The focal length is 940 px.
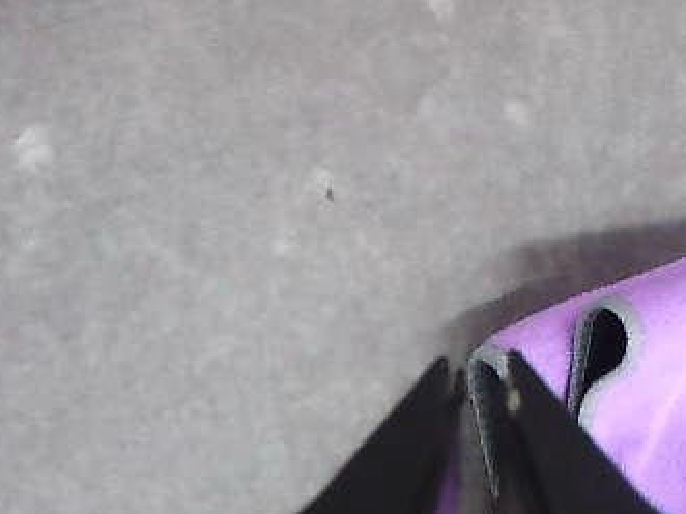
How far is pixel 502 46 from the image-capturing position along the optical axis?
30.5 centimetres

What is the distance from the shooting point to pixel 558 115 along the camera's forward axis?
31.6 centimetres

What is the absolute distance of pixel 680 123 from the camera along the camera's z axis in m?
0.340

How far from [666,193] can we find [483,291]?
8.7 centimetres

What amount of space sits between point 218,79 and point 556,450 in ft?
0.623

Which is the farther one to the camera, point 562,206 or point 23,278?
point 562,206

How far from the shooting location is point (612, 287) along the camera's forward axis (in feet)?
0.996

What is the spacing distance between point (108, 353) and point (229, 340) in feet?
0.104

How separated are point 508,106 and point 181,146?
0.109 meters

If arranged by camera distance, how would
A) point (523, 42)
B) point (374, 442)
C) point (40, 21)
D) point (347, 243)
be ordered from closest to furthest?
point (374, 442), point (40, 21), point (347, 243), point (523, 42)

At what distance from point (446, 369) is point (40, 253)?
0.158 m

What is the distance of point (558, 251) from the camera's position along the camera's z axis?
31.9 centimetres

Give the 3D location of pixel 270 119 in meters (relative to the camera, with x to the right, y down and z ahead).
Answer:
(-0.021, -0.040, 0.273)

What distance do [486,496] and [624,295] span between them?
0.263ft

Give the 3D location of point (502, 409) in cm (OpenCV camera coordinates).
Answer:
(1.9, 1.8, 11.2)

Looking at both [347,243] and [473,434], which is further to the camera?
[473,434]

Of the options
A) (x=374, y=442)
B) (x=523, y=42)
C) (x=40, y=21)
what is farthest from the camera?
(x=523, y=42)

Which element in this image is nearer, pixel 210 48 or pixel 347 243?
pixel 210 48

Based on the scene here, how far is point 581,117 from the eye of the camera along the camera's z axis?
0.320m

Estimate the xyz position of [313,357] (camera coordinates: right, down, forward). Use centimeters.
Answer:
(-0.8, 2.9, 28.4)

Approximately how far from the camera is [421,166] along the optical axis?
29.5cm

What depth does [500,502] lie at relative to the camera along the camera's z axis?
0.367ft

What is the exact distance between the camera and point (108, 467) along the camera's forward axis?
262 millimetres
